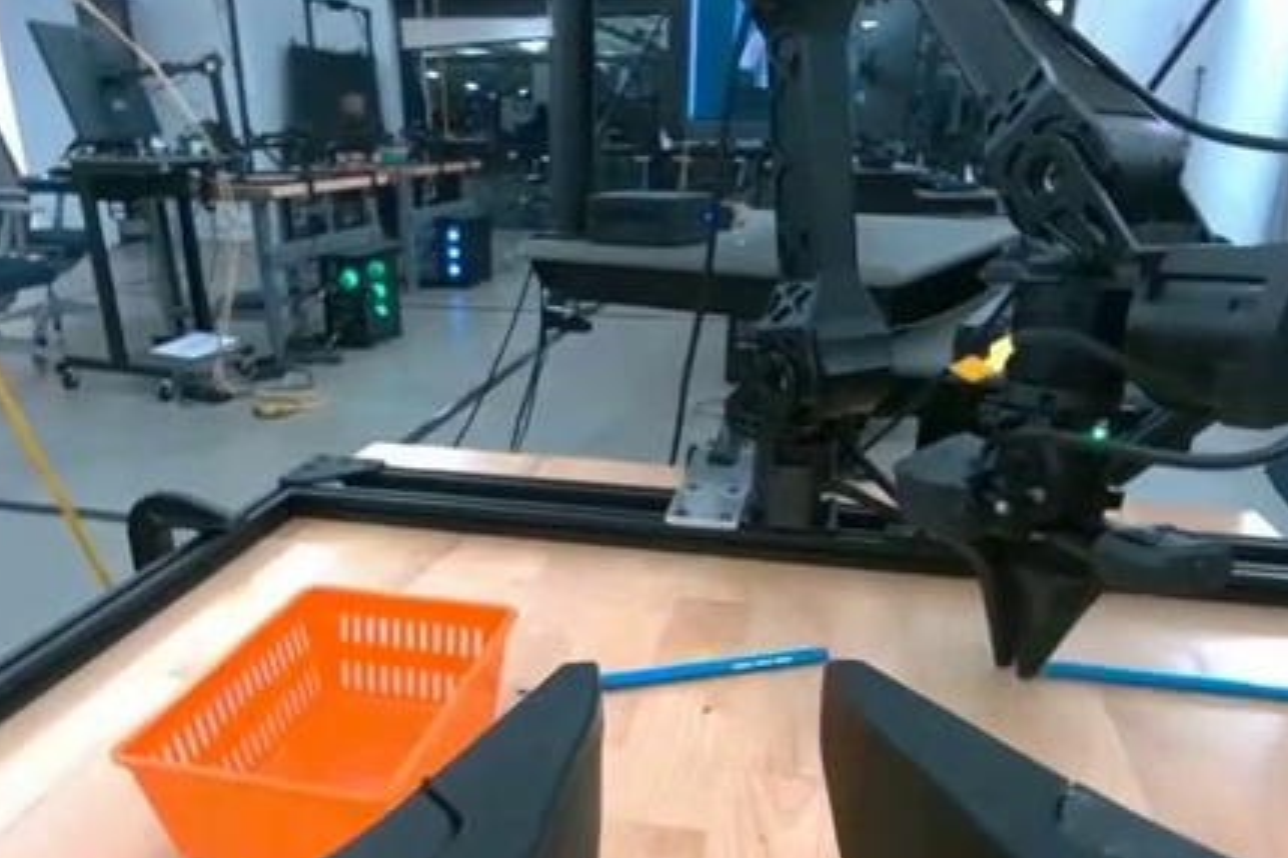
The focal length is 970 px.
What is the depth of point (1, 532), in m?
2.793
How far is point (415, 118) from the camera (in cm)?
522.5
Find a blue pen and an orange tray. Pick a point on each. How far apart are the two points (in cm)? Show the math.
Blue pen: pixel (695, 670), depth ~ 51.8 cm
Orange tray: pixel (346, 700), depth ~ 48.9 cm
Gap in the image plane ~ 17.8 cm
Depth gap = 51.8 - 48.9 = 2.9 cm
Straight-line distance = sqrt(gap in the image plane**2 + depth gap**2) = sqrt(17.8**2 + 2.9**2) = 18.0 cm
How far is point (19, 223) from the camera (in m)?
4.605
